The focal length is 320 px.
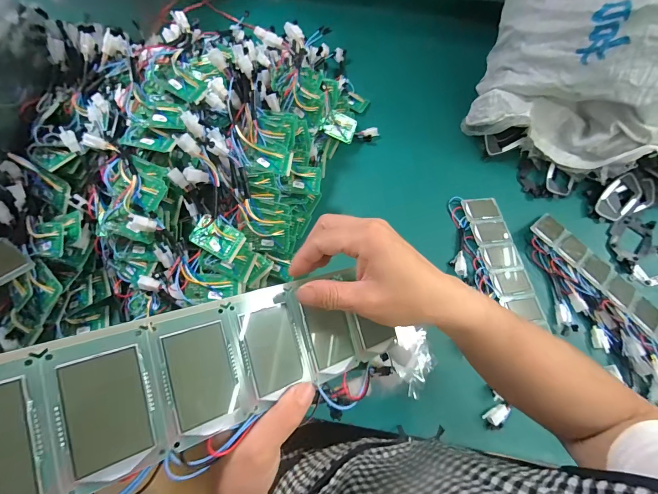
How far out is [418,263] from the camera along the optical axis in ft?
0.705

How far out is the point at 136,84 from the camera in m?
0.511

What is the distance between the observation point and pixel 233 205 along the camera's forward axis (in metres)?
0.521

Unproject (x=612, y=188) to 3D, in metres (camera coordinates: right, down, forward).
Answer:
(0.546, -0.113, 0.624)

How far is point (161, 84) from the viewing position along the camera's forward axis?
511 millimetres

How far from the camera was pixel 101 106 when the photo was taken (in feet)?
1.650

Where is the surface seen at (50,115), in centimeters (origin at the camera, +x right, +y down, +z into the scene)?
(-43.4, -20.4, 50.4)

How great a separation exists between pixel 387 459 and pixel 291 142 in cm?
48.5

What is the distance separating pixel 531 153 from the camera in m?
0.654

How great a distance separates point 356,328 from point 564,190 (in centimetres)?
60.8

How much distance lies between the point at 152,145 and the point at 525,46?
0.655 metres

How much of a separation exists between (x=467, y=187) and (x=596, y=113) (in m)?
0.250

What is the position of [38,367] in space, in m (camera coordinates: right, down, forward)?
(-0.148, 0.061, 0.165)

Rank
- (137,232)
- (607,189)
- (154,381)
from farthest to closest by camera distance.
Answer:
(607,189) → (137,232) → (154,381)

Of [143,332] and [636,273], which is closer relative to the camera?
[143,332]

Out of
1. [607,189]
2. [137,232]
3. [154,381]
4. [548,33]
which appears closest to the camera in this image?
[154,381]

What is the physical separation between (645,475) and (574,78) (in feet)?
1.891

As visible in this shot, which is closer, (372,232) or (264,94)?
(372,232)

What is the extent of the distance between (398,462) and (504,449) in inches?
7.68

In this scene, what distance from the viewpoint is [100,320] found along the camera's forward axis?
0.529 m

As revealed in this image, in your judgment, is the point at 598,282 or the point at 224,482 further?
the point at 598,282

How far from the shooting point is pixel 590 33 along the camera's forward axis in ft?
1.650

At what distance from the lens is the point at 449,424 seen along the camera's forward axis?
0.509 meters
